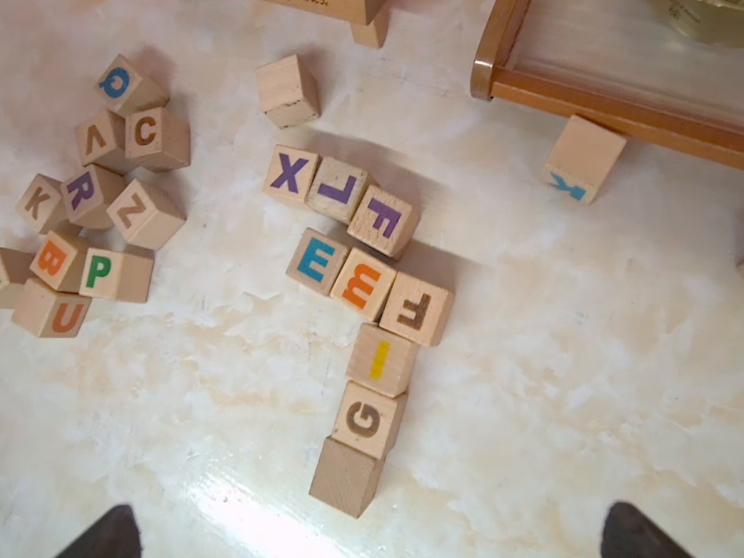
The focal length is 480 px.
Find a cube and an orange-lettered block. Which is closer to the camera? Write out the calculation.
Cube: pixel (288, 95), depth ≈ 29.8 cm
Orange-lettered block: pixel (365, 280), depth ≈ 26.2 cm
Comparison: 26.2 < 29.8
Closer: orange-lettered block
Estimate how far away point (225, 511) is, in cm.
29.3
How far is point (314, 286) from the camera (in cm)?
27.0
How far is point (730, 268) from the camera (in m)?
0.246
